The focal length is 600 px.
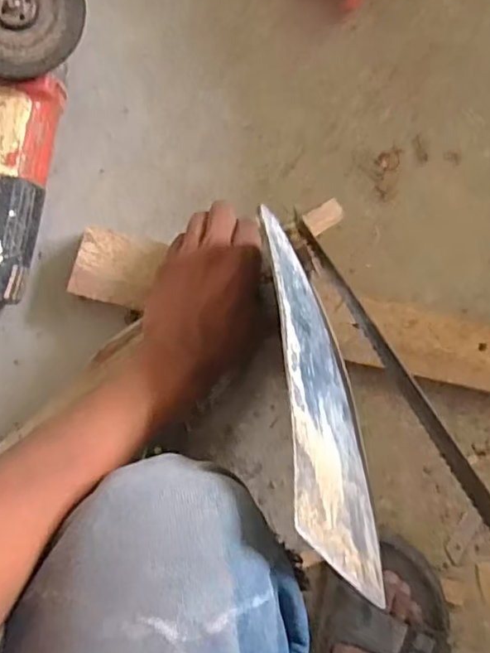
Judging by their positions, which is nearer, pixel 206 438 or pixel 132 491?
pixel 132 491

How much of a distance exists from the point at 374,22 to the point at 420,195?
0.539 feet

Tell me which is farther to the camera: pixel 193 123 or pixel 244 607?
pixel 193 123

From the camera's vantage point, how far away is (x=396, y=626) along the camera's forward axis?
50.8 cm

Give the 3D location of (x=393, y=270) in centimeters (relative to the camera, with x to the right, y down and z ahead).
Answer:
(13.6, -5.2, 55.2)

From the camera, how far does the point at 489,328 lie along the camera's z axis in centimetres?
52.6

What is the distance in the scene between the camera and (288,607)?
309mm

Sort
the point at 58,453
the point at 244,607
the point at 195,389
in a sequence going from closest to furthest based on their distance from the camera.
the point at 244,607
the point at 58,453
the point at 195,389

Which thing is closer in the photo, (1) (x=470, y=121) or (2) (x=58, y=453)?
(2) (x=58, y=453)

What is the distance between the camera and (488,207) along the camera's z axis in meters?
0.564

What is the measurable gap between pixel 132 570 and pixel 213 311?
201mm

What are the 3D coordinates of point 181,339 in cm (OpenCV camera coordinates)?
(-4.4, 0.9, 40.7)

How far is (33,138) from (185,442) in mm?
282

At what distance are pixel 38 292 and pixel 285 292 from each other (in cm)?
27.3

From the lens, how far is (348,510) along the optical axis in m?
0.323

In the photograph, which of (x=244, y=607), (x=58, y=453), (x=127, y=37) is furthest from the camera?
(x=127, y=37)

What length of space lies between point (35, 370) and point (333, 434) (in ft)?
0.975

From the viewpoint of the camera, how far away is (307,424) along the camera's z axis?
0.304m

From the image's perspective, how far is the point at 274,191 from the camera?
539mm

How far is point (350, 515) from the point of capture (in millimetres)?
324

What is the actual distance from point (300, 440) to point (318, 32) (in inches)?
16.24

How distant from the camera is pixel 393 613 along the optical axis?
511 millimetres

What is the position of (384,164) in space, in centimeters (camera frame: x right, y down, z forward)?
(12.8, -14.9, 54.9)
